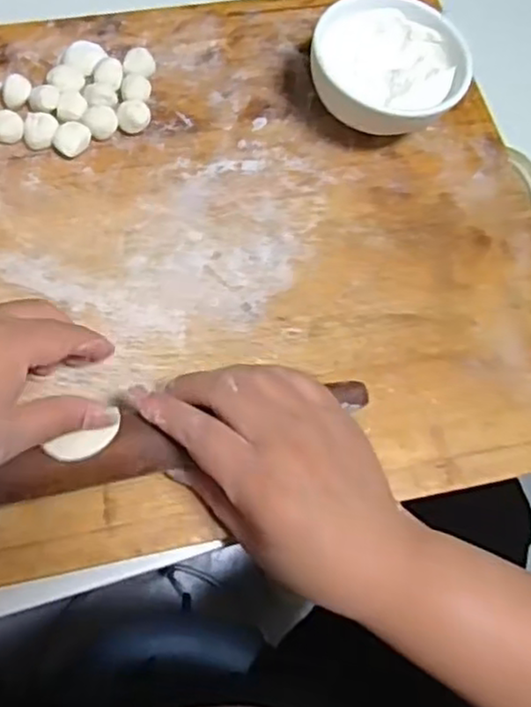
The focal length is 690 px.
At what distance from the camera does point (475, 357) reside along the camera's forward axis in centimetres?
43.7

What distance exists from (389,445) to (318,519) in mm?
92

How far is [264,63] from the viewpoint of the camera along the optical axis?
0.463 m

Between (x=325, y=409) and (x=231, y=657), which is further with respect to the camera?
(x=231, y=657)

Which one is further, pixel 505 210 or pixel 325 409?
pixel 505 210

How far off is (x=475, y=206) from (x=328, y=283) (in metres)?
0.117

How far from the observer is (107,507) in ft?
1.224

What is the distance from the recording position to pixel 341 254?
434mm

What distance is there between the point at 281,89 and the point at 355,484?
0.873 feet

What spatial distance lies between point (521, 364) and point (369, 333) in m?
0.091

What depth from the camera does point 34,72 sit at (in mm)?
432

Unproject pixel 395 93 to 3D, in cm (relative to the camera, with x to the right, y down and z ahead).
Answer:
(8.2, -16.2, 42.4)

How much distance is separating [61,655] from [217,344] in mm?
391

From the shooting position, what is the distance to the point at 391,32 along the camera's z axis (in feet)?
1.468

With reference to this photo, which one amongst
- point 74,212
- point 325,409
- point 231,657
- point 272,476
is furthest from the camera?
point 231,657

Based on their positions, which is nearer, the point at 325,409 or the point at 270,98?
the point at 325,409

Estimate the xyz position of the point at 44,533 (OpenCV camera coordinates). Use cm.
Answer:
(-11.4, 9.0, 36.3)

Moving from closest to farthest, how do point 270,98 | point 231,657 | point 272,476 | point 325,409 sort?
point 272,476
point 325,409
point 270,98
point 231,657

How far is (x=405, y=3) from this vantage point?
433 mm

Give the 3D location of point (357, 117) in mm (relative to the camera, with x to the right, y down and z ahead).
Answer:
(59, -148, 426)

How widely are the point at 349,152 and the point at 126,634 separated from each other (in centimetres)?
47.5

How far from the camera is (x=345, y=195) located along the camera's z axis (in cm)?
44.9

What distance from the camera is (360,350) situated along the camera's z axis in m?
0.425
